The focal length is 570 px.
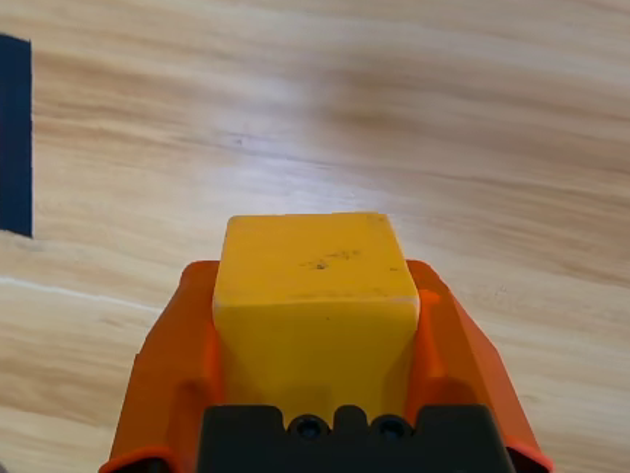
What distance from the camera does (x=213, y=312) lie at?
115 mm

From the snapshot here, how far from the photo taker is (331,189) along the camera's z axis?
280 mm

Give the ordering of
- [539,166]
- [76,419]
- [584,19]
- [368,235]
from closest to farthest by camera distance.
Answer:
1. [368,235]
2. [584,19]
3. [539,166]
4. [76,419]

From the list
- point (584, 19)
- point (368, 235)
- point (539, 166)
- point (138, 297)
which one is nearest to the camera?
point (368, 235)

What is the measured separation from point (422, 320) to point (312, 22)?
17.6 cm

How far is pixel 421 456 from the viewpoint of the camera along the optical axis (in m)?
0.075

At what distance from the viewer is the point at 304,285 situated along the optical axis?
11.8 cm

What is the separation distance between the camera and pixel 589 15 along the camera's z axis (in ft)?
0.805

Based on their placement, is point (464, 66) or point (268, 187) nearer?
point (464, 66)

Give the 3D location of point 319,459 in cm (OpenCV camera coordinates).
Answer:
(0.1, 2.9, 7.4)

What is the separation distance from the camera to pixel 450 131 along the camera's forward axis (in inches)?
10.48

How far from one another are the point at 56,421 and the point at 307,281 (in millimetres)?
296

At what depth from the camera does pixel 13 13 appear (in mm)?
261

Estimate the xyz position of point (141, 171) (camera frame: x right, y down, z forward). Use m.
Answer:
(-0.087, -0.033, 0.284)

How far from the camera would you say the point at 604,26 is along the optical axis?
24.7 centimetres

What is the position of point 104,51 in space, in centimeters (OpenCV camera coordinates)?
(-9.9, -8.7, 26.4)

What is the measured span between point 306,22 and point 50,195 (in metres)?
0.158

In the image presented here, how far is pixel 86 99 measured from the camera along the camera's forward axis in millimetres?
273

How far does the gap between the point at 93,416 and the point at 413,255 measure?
217mm

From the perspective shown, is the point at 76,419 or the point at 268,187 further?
the point at 76,419

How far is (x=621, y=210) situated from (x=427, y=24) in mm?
126

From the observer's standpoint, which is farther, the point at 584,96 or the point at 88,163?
the point at 88,163

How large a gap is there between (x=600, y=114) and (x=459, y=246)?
0.085m
